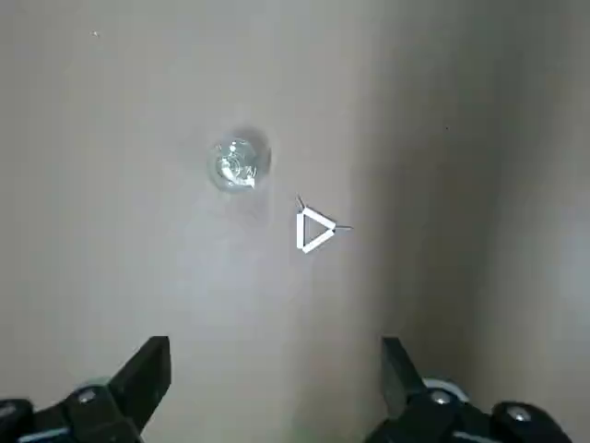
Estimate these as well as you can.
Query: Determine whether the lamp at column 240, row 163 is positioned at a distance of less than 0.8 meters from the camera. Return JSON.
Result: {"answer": true}
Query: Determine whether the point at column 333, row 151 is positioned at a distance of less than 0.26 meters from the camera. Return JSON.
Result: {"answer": false}
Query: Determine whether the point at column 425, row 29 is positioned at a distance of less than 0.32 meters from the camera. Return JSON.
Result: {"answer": false}
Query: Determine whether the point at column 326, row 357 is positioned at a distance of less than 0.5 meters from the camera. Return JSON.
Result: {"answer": false}
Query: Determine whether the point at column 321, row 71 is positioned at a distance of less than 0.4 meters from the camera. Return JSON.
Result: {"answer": false}
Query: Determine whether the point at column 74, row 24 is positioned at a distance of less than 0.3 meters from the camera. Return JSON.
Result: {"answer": false}
